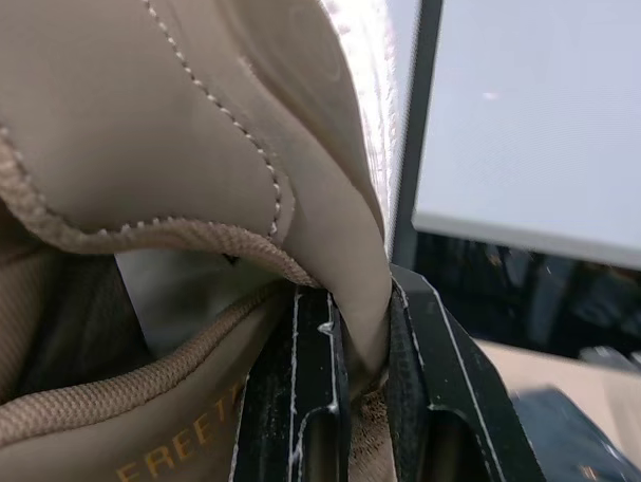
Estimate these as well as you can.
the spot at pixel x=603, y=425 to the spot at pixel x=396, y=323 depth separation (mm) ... 318
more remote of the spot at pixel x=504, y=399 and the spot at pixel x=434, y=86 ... spot at pixel x=434, y=86
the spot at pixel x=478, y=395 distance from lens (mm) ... 61
